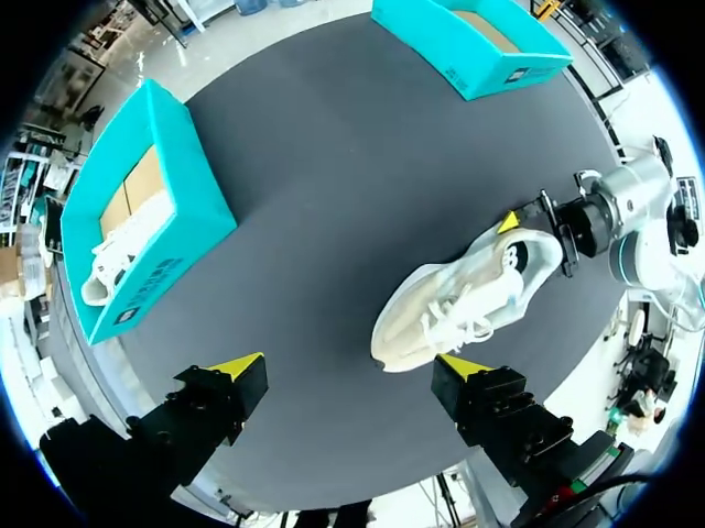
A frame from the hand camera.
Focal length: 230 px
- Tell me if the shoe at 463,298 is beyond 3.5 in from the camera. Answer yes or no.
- Yes
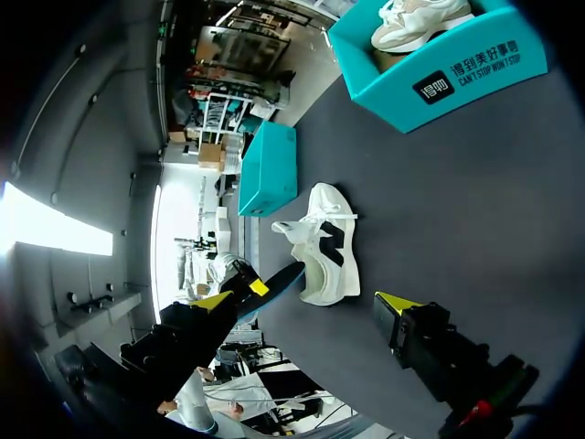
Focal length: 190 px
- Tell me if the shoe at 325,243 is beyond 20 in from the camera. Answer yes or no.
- No
